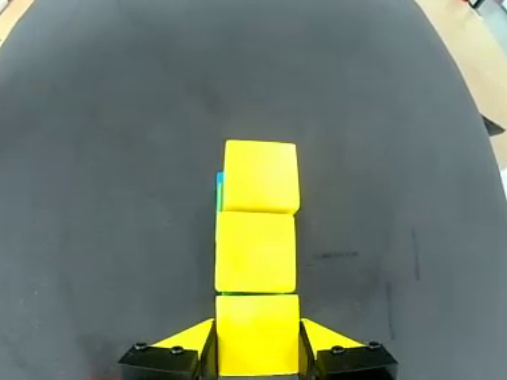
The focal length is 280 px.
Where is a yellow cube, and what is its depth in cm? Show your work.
Position in the image: (261, 169)
Edge pixels: (223, 175), (297, 178)
Span in pixels = √((297 − 223)² + (178 − 175)²) = 74 px
Physical span ≈ 2.9 cm
Depth = focal length × physical span ÷ span in pixels = 280 × 2.9 ÷ 74 = 11.0 cm
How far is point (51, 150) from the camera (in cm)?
18.3
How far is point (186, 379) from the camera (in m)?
0.067
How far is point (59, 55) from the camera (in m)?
0.207
